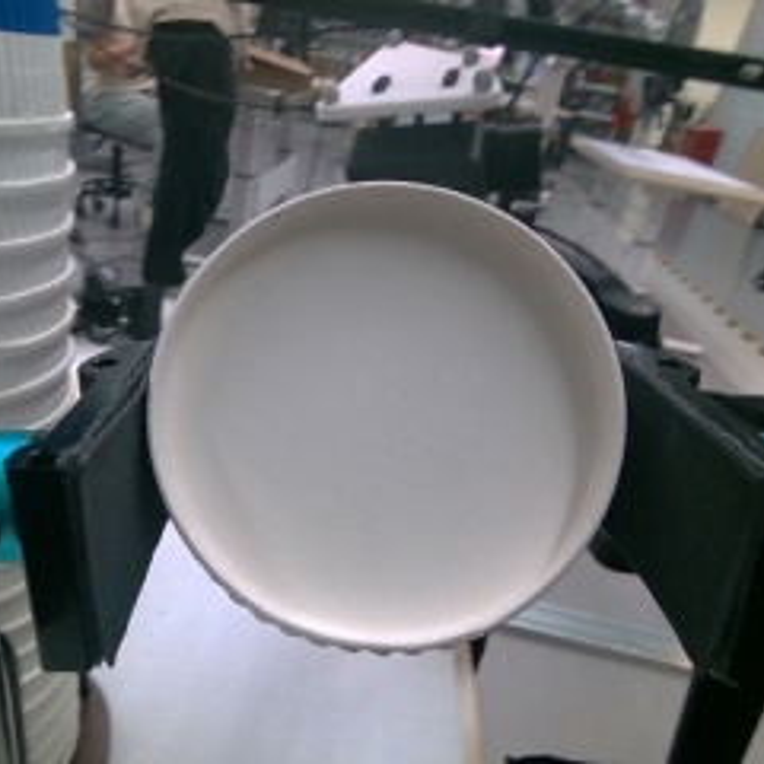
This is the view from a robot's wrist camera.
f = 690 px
Judging by the image, how wide do you think the cup at (x=383, y=421) is in cm?
Answer: Around 6.3 centimetres
Depth to the cup at (x=383, y=421), please. [cm]
Answer: Around 9.7 centimetres
